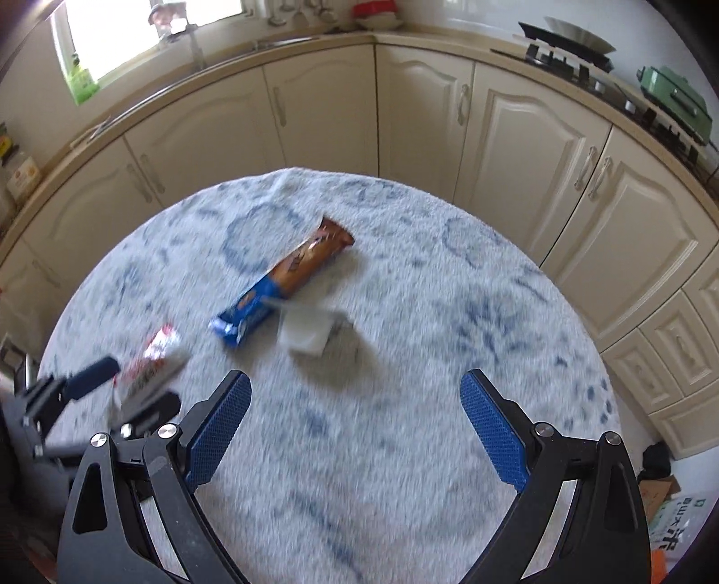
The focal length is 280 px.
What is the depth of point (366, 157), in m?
1.07
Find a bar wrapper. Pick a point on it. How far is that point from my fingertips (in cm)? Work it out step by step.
Where the fingertips would meet: pixel (355, 371), depth ≈ 12.9 cm
Bar wrapper: pixel (288, 276), depth ≈ 17.2 cm
Forward = object depth − fingertip depth = 17.2 − 12.9 = 4.3 cm
Right of the fingertips ≈ -4.2 cm
Down from the fingertips ≈ -4.8 cm
Distance = √(forward² + right² + down²) = √(4.3² + (-4.2)² + (-4.8)²) = 7.7 cm
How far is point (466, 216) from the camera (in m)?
0.21
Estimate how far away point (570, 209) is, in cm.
55.5
